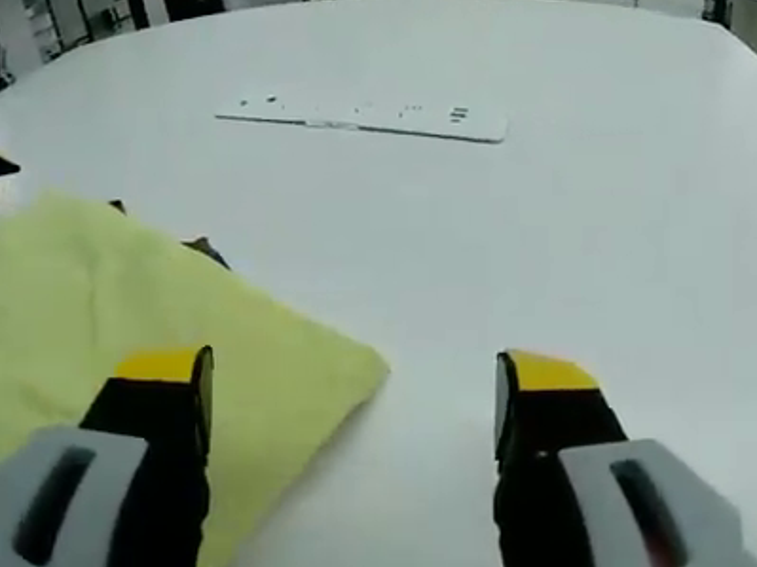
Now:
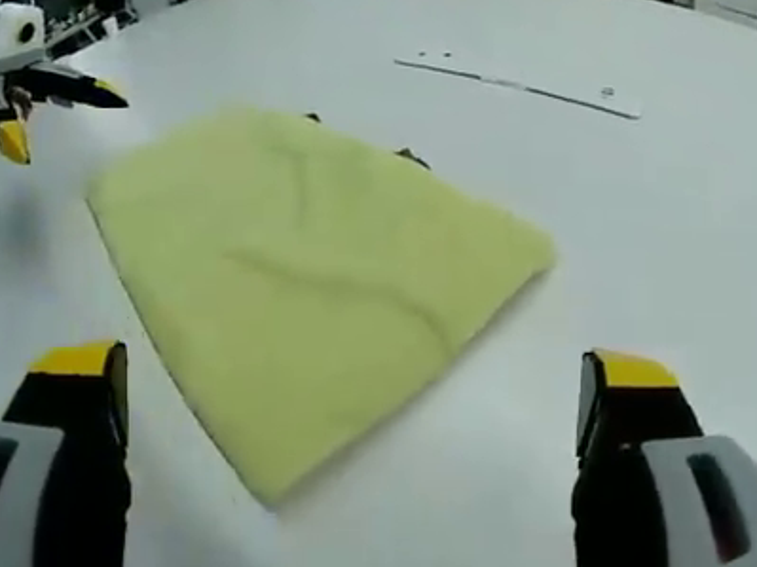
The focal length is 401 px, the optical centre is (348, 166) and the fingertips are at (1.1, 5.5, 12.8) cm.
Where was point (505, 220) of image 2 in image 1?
[314, 336]
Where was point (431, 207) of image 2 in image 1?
[221, 319]
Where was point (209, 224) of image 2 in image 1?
[11, 353]
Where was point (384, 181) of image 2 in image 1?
[171, 287]
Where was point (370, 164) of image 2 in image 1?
[158, 265]
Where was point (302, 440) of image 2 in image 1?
out of view
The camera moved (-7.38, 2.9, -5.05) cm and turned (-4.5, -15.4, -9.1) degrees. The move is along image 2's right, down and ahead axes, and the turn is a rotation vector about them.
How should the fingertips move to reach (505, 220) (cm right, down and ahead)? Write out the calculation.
Same point in image 1: (314, 336)
Lens distortion: too large to triangulate
Depth ≈ 22.4 cm
Right of the camera ≈ 9.3 cm
Down from the camera ≈ 3.2 cm
Offset = (right, down, depth) - fingertips = (9.3, 3.2, 22.4) - (1.1, 5.5, 12.8) = (8.2, -2.3, 9.6) cm
Between the fingers? no
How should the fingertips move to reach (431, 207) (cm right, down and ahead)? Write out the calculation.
Same point in image 1: (221, 319)
Lens distortion: too large to triangulate
Depth ≈ 24.7 cm
Right of the camera = (x - centre x) · depth / focal length = (431 - 348) · 24.7 / 401 = 5.1 cm
Down from the camera = (y - centre y) · depth / focal length = (207 - 166) · 24.7 / 401 = 2.5 cm
Offset = (right, down, depth) - fingertips = (5.1, 2.5, 24.7) - (1.1, 5.5, 12.8) = (4.0, -3.0, 11.9) cm
Between the fingers? no
